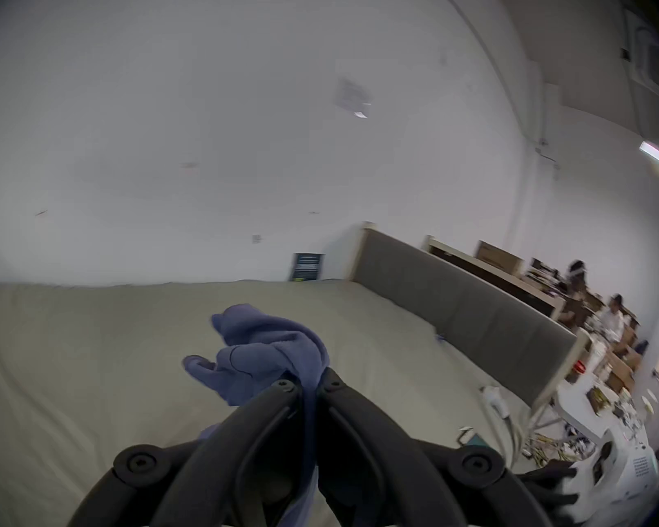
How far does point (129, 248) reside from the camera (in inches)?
26.63

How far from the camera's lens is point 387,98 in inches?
43.25

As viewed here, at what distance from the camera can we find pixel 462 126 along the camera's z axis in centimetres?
155.8

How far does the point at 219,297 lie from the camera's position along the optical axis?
0.837m

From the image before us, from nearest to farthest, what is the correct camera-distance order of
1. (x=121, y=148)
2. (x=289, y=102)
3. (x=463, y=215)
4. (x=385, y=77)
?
(x=121, y=148), (x=289, y=102), (x=385, y=77), (x=463, y=215)

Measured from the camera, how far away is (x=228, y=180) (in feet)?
2.748

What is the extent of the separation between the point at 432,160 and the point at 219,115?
4.634ft

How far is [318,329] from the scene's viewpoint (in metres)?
0.815

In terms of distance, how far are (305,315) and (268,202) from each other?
512mm

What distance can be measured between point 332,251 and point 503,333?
3.050 feet

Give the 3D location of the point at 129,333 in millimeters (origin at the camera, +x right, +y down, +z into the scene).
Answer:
(-559, 196, 469)

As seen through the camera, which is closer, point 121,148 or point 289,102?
point 121,148

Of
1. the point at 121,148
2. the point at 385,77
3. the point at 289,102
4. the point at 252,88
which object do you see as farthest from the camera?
the point at 385,77

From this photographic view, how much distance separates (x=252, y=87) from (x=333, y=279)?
3.522 feet

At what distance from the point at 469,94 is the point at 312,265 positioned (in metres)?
2.035

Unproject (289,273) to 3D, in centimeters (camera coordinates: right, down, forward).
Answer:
(-20.4, 4.9, 117.5)

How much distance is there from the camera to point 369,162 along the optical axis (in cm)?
120.3

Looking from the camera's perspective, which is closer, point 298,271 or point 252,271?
point 252,271

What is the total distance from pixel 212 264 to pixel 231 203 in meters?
0.274

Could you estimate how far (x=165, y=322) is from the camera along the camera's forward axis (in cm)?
58.0

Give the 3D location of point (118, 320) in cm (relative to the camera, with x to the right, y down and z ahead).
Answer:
(-63.3, 16.9, 49.0)

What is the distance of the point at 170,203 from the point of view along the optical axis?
729 millimetres
